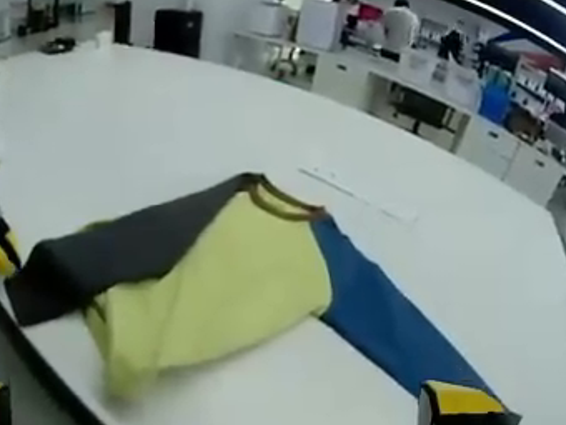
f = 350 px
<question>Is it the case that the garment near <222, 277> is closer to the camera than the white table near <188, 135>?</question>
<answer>Yes</answer>
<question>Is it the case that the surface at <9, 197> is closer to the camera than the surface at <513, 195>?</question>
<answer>Yes</answer>
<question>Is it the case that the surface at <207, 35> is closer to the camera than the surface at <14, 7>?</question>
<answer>Yes</answer>
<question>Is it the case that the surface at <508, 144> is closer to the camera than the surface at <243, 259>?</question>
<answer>No</answer>
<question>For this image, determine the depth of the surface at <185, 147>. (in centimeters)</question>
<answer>Around 70.4 cm.</answer>
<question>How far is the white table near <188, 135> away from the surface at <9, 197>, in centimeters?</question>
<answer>It's about 40.8 cm.</answer>
